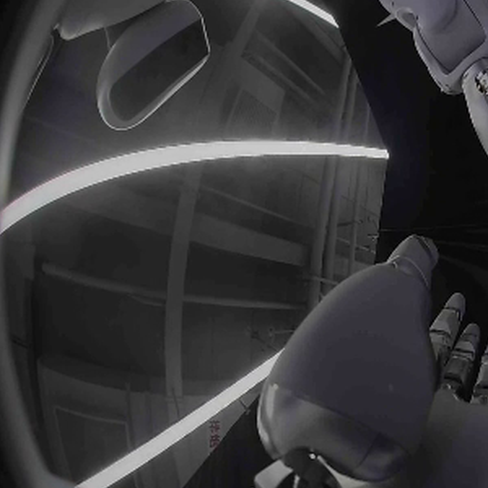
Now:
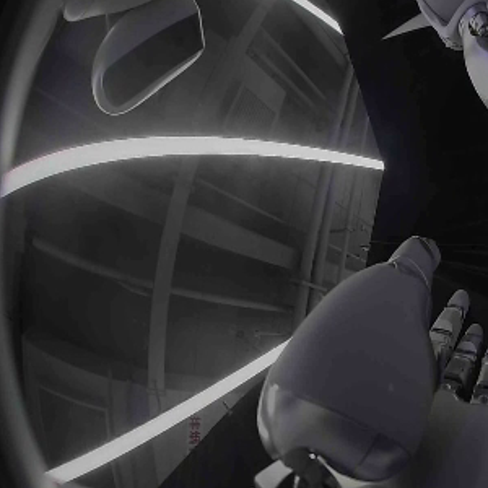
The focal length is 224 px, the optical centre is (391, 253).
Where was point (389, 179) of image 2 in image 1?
[393, 169]
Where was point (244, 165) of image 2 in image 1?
[248, 167]
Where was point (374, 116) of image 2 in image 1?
[375, 104]
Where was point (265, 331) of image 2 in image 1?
[280, 329]
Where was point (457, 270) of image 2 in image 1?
[466, 250]
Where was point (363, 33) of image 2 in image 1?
[358, 22]
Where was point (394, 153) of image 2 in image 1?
[396, 142]
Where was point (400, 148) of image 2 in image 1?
[402, 136]
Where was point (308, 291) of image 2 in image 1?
[319, 287]
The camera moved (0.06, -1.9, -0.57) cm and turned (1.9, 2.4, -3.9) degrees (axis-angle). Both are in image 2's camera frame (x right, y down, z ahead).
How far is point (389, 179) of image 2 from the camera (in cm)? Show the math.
In image 1: (393, 169)
Lens distortion: too large to triangulate
Depth ≈ 165.8 cm
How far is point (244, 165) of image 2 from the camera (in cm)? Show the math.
In image 1: (248, 167)
Lens distortion: too large to triangulate
Depth ≈ 180.7 cm
